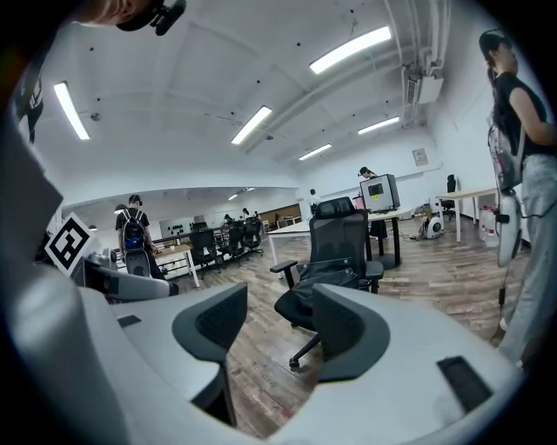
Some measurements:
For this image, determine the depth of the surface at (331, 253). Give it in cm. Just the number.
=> 101.6
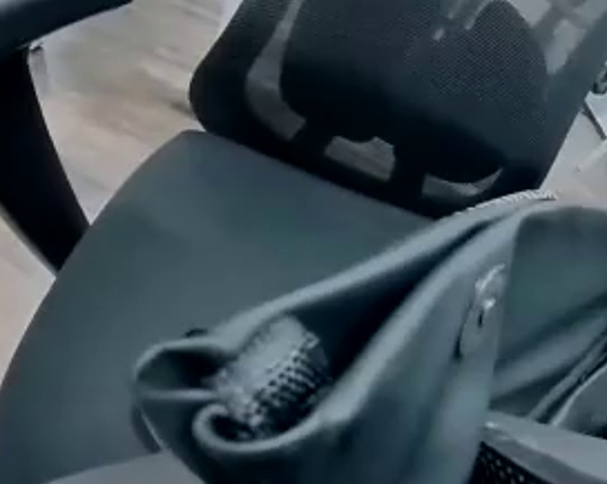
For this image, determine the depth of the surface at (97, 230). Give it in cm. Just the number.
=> 26.3
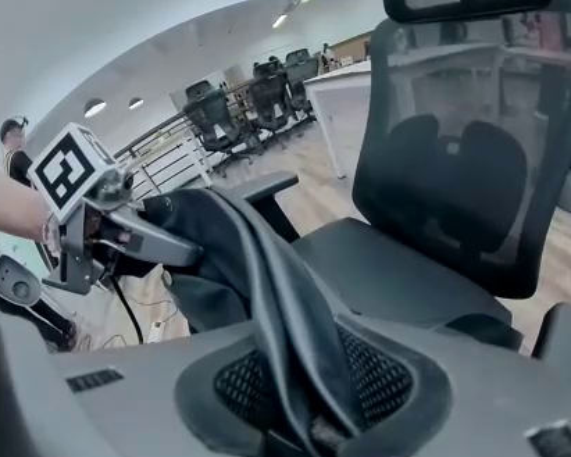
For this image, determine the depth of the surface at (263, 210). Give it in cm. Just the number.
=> 51.3
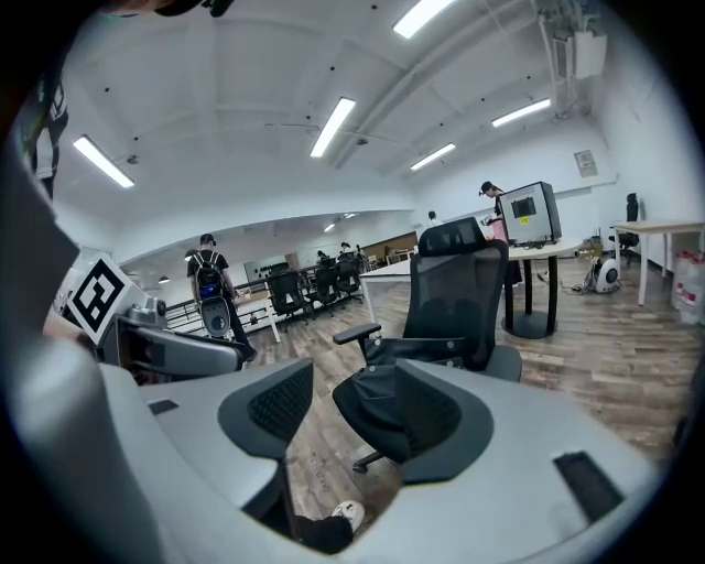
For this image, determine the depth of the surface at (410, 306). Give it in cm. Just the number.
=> 89.1
